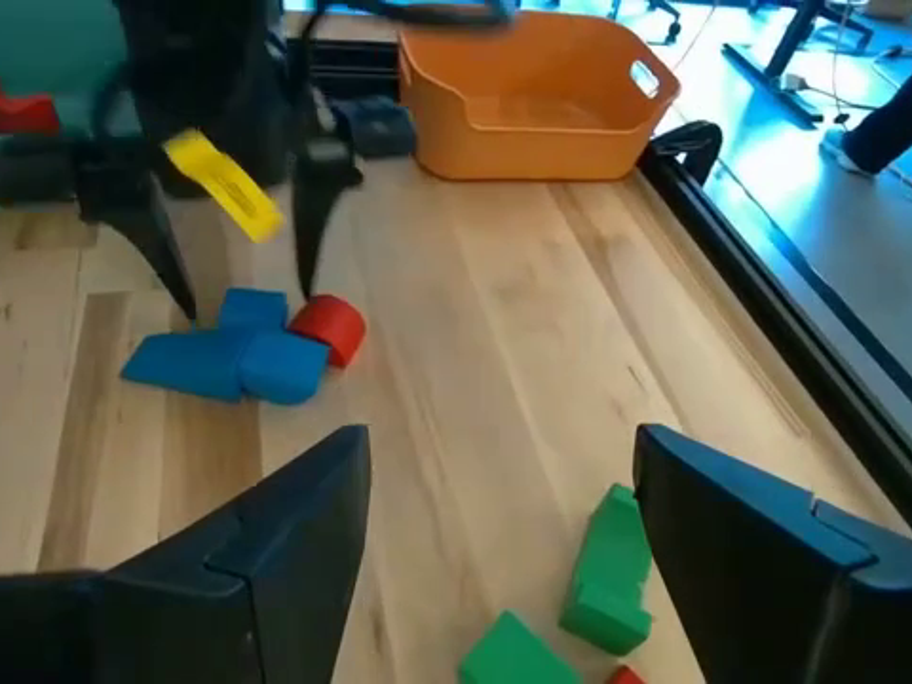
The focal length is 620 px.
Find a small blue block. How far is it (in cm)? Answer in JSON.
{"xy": [284, 360], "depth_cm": 30.1}
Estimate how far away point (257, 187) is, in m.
0.24
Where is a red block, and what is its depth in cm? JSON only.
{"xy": [327, 322], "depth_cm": 32.2}
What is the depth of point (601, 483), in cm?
30.8
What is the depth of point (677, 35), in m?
3.11
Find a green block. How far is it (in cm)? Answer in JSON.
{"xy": [512, 658], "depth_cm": 22.6}
